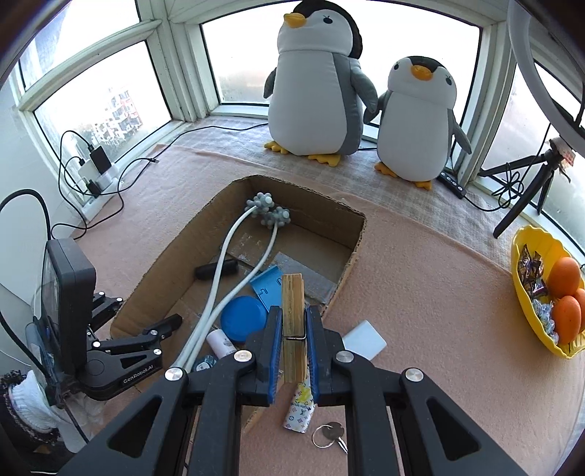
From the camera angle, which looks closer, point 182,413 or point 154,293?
point 182,413

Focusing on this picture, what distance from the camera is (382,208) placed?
299mm

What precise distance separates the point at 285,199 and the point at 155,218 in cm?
23.7

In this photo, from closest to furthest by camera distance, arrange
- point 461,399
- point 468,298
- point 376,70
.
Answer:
point 461,399
point 468,298
point 376,70

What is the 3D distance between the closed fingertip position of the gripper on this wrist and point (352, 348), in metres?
0.091

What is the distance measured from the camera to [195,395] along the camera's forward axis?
2.38 inches

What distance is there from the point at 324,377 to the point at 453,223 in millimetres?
327

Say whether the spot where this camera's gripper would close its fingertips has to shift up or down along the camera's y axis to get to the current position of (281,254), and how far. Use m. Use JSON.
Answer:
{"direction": "up", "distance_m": 0.037}

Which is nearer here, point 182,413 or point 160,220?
point 182,413

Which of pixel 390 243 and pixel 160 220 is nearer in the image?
pixel 390 243

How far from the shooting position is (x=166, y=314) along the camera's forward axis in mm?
235

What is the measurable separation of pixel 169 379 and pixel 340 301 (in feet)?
0.653

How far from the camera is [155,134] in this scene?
19.73 inches

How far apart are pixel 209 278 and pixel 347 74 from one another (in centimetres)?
34.8

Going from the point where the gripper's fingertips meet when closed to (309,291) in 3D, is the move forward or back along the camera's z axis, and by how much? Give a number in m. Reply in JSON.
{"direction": "forward", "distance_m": 0.108}

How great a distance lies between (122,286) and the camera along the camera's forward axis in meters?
0.266

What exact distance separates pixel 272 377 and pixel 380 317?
18.3 centimetres

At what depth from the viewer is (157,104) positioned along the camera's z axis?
46.2cm

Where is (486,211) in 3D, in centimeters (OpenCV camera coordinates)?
(34.0, -7.6, 28.5)

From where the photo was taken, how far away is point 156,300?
0.716ft

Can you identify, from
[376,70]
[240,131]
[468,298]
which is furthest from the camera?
[240,131]

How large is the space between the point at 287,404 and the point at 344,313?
0.361 ft

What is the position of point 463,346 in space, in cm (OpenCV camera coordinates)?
(19.3, 10.4, 18.8)

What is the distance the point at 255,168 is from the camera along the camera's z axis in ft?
1.220

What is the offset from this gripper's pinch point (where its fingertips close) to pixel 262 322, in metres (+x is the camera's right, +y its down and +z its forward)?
(-0.032, 0.029, 0.082)

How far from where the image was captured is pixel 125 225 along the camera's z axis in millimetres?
336

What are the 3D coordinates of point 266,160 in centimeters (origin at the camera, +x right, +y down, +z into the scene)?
(-4.9, -17.2, 38.6)
